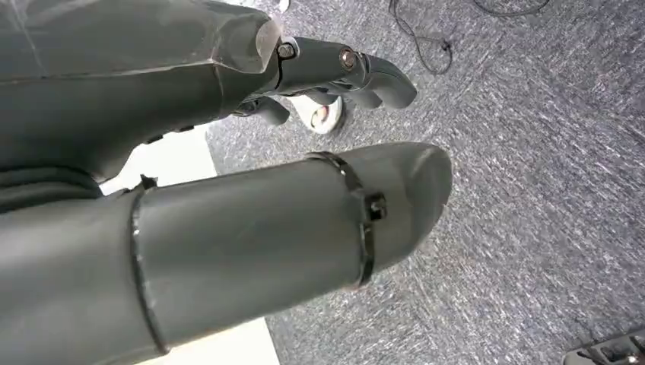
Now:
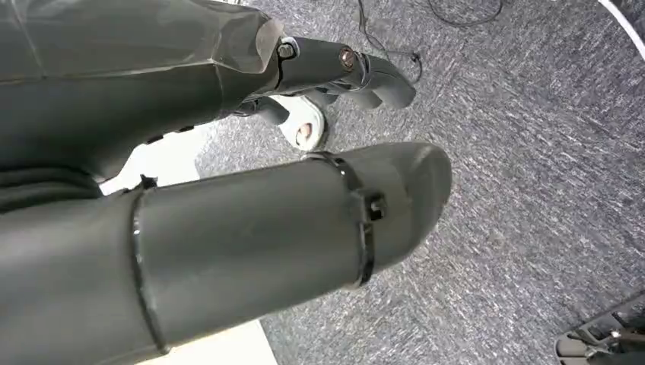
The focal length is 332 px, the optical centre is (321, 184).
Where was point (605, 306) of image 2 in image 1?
[621, 328]
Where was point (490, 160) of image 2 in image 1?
[516, 163]
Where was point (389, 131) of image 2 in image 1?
[410, 122]
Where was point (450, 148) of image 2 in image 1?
[473, 146]
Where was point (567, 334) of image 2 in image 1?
[576, 351]
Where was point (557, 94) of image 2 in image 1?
[599, 99]
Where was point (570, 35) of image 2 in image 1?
[623, 35]
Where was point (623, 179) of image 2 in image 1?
out of view
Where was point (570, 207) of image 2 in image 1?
[597, 221]
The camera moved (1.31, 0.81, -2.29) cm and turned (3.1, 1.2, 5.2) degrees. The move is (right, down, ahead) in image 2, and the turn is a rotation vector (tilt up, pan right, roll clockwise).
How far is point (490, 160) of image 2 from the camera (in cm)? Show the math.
In image 1: (516, 163)
Lens distortion: small
Corrected for the turn = (516, 163) rotated by (-3.1, -1.2, -5.2) degrees = (504, 164)
Parallax in x = 504 - 490 = 14 px
Pixels from centre = 504 - 321 = 183 px
Depth = (focal length * move right - pixels from centre * move ahead) / parallax = (332 * 1.31 - 183 * (-2.29)) / 14 = (434.92 - (-419.07)) / 14 = 853.99 / 14 = 61.0 cm
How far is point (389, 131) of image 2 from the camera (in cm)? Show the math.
In image 1: (410, 122)
Lens distortion: small
Corrected for the turn = (410, 122) rotated by (-3.1, -1.2, -5.2) degrees = (397, 133)
Parallax in x = 397 - 389 = 8 px, too small to triangulate
Depth by eye: about 78.7 cm
